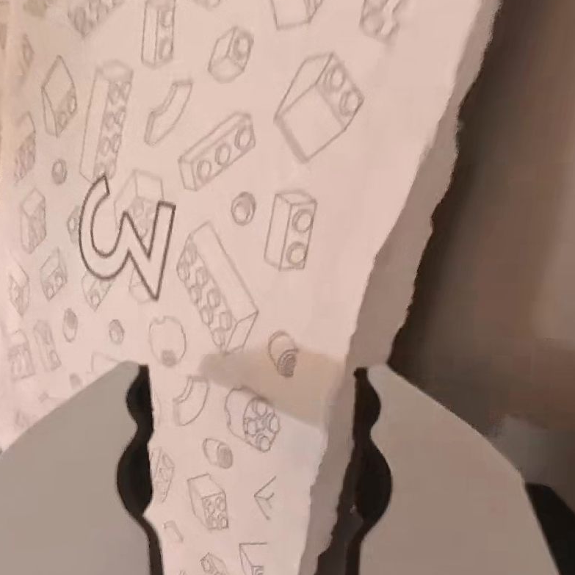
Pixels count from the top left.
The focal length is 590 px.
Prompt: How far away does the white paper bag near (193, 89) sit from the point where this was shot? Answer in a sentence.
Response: The white paper bag near (193, 89) sits 153 mm from the camera.

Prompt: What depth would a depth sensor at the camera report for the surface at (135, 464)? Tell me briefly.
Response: The camera depth at the surface at (135, 464) is 97 mm.

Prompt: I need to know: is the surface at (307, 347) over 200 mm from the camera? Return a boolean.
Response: False

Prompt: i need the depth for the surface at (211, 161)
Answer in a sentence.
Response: The photo places the surface at (211, 161) at a depth of 148 mm.

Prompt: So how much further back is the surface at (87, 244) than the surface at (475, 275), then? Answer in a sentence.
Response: The surface at (87, 244) is farther from the camera than the surface at (475, 275) by 36 mm.

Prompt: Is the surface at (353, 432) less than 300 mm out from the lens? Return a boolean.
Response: True

